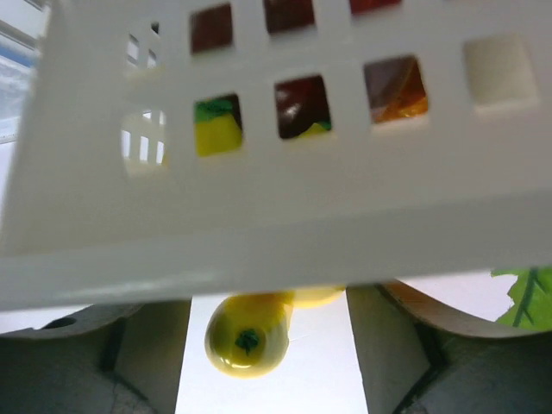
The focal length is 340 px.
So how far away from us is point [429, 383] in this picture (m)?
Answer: 0.062 m
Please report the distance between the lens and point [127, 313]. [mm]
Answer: 78 mm
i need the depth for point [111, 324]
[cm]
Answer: 6.7 cm
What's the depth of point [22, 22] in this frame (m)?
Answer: 0.152 m
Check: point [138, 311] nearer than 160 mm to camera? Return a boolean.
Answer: true
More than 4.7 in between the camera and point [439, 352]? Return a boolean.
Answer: false
